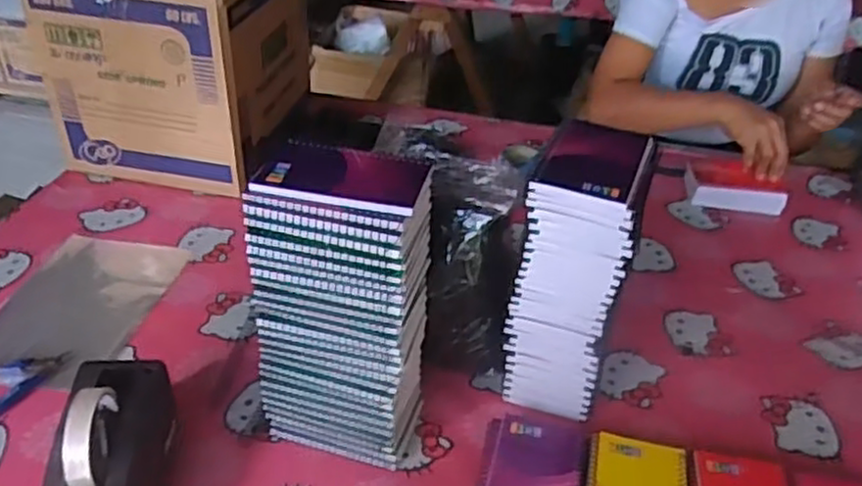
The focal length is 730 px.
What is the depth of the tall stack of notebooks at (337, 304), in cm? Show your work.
Opposite edges: (337, 147), (330, 453)
True span ≈ 28.0 cm
Apparent span = √((337 − 330)² + (453 − 147)²) = 306 px
Distance from the camera = focal length × true span / apparent span = 730 × 28.0 / 306 = 66.8 cm
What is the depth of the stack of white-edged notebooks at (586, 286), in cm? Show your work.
Opposite edges: (599, 125), (541, 411)
True span ≈ 29.0 cm
Apparent span = √((599 − 541)² + (411 − 125)²) = 292 px
Distance from the camera = focal length × true span / apparent span = 730 × 29.0 / 292 = 72.5 cm
